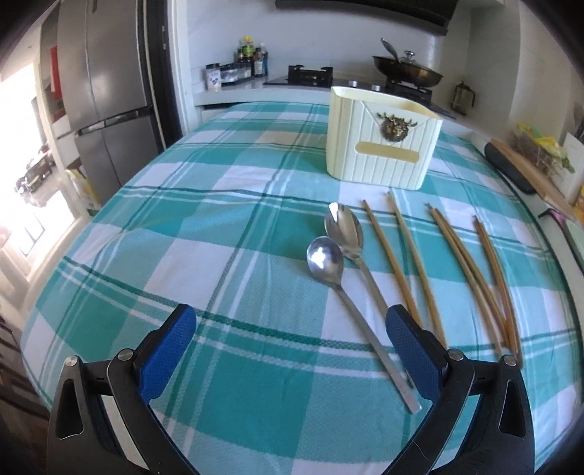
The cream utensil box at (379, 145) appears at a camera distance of 26.9 cm.
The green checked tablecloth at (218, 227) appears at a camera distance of 24.9 cm.
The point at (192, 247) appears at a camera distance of 22.9 cm.
